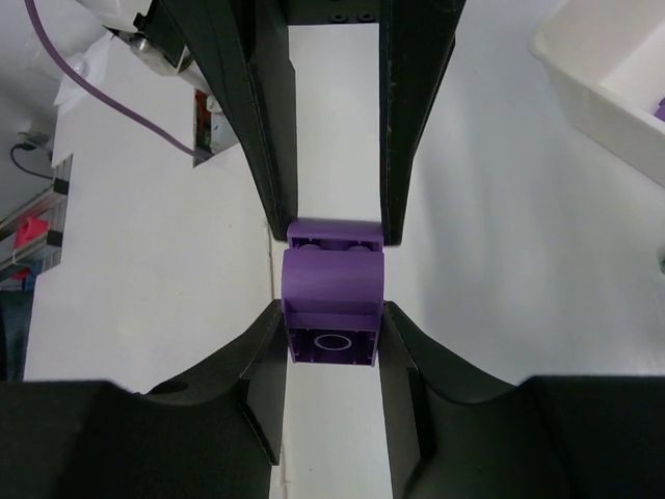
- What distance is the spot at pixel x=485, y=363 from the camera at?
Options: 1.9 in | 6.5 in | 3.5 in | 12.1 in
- 12.1 in
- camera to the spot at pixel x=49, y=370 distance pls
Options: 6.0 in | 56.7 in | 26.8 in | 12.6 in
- 26.8 in
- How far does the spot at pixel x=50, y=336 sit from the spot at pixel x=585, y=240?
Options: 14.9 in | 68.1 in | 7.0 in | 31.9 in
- 31.9 in
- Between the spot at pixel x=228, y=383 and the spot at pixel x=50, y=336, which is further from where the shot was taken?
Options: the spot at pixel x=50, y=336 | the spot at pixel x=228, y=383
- the spot at pixel x=50, y=336
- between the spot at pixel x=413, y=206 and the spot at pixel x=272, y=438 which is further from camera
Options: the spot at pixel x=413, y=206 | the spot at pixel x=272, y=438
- the spot at pixel x=413, y=206
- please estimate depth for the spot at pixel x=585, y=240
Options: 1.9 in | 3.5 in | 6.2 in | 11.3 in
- 11.3 in
